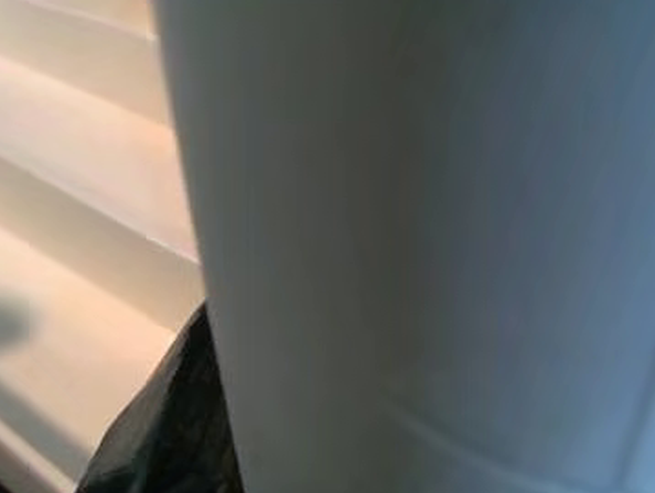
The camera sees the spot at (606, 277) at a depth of 1.9 in.
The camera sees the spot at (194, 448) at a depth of 2.5 in.
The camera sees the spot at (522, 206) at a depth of 1.8 in.
